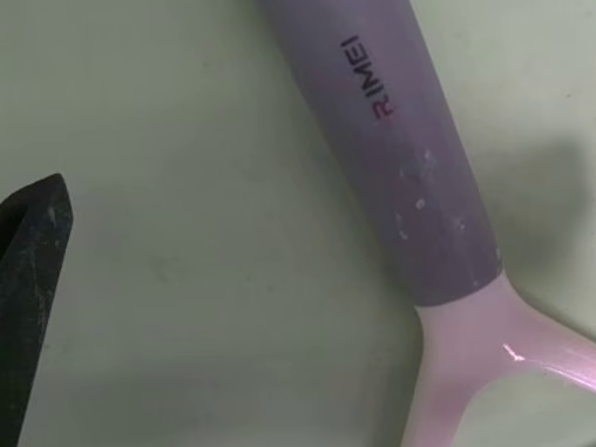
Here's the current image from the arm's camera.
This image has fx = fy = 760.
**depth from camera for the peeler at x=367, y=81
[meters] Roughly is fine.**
Approximately 0.12 meters.

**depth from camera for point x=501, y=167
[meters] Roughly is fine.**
Approximately 0.14 meters.

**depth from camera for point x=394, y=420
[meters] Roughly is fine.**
Approximately 0.15 meters.

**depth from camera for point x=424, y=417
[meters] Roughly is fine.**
Approximately 0.14 meters.

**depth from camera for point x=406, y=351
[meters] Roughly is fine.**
Approximately 0.15 meters.

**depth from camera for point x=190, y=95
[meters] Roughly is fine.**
Approximately 0.14 meters.

